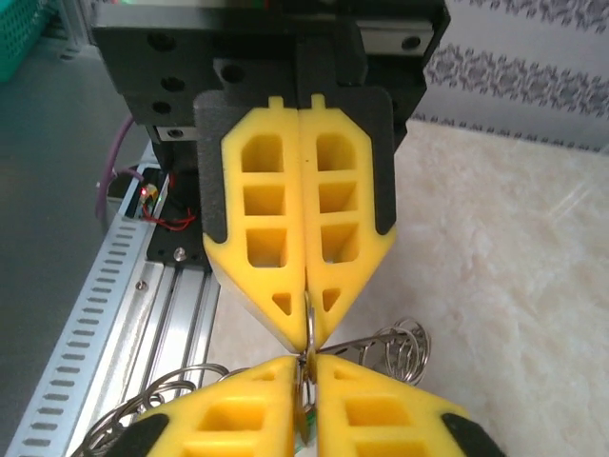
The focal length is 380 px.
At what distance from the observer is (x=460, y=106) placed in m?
0.694

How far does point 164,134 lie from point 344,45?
0.074 metres

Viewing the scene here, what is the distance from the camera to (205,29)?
96 millimetres

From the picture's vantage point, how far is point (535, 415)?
36.3 cm

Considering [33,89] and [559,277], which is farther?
[33,89]

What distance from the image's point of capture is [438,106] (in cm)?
69.6

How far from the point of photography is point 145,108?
0.392 feet

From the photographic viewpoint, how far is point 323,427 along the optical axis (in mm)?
62

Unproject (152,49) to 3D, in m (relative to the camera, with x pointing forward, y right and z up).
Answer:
(0.099, -0.040, 0.049)

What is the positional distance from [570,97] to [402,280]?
1.751ft

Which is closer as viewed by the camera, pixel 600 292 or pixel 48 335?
pixel 48 335

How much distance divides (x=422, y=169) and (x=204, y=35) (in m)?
0.509

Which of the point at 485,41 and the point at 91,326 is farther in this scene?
the point at 485,41

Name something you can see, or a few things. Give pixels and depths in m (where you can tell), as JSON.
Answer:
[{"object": "keyring", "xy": [310, 345]}, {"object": "teal basket", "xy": [24, 24], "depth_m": 0.522}, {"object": "keys", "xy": [307, 421]}]

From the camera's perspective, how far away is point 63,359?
319 millimetres

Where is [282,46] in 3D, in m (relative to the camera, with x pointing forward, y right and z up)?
(0.102, -0.006, 0.051)

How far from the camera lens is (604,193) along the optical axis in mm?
611

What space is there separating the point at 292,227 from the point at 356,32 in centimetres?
5.9
